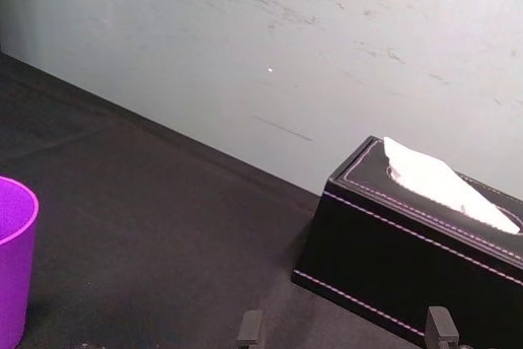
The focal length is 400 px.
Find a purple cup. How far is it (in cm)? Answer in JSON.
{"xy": [7, 256], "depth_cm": 16.4}
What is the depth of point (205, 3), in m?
0.679
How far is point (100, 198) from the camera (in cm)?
32.8
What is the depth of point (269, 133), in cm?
72.9
